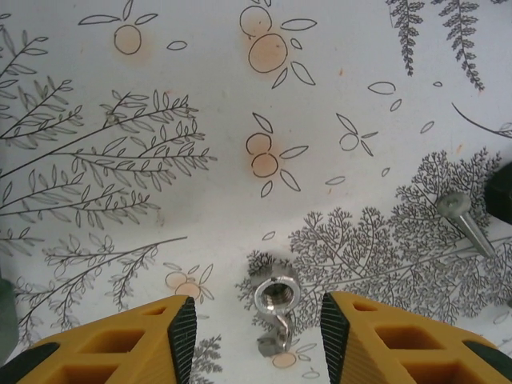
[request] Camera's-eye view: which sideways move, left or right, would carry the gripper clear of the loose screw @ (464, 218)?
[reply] left
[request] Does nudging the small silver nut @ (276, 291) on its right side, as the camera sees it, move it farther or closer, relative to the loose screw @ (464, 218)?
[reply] farther
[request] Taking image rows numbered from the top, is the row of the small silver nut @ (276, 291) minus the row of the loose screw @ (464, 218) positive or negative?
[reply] positive
